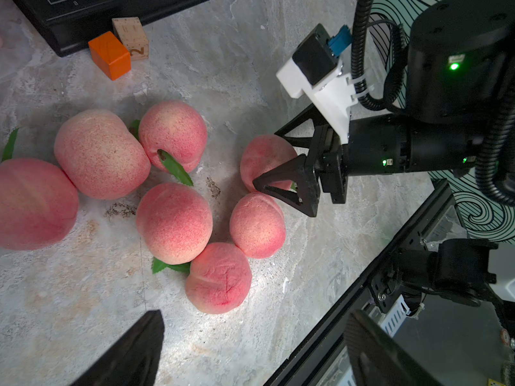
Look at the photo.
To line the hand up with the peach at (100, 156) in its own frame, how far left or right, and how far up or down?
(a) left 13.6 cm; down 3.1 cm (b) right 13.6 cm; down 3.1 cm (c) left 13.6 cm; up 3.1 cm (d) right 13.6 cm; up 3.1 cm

(c) left 13.6 cm; up 3.1 cm

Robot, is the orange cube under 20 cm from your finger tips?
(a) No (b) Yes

(a) No

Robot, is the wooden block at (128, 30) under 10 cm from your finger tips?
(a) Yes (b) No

(b) No

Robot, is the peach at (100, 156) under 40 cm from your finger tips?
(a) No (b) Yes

(b) Yes

